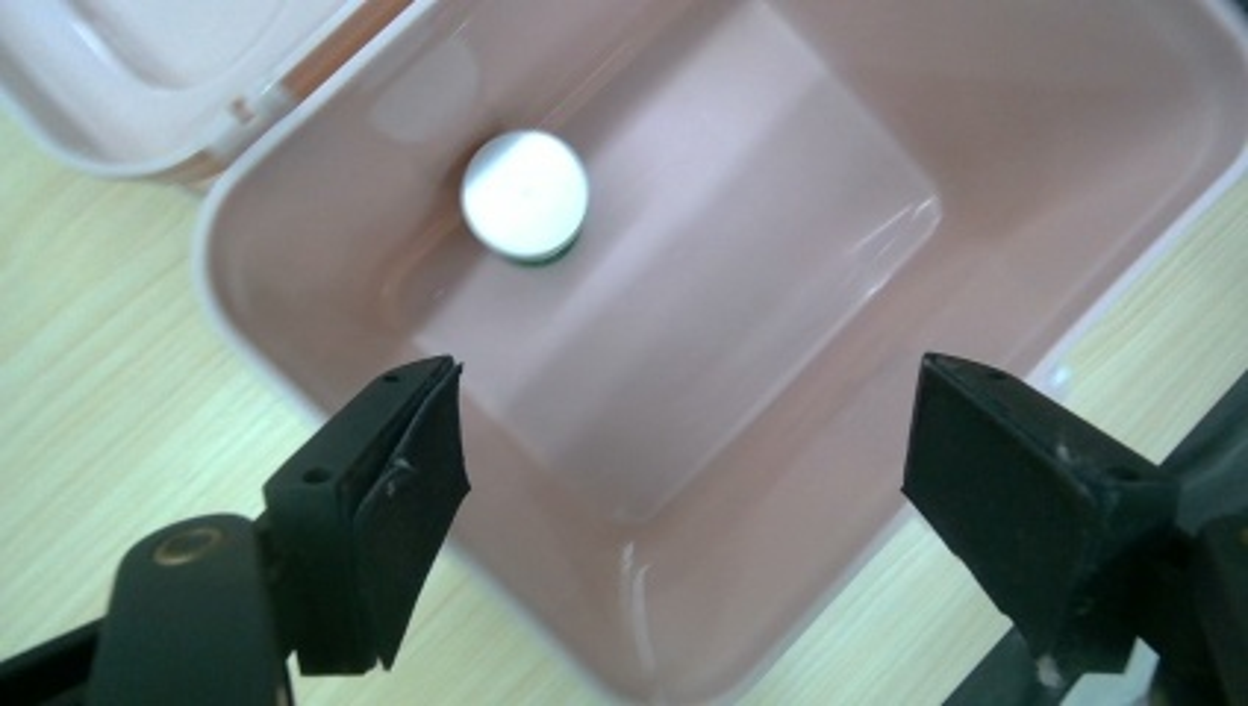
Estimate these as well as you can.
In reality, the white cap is 1.6in wide.
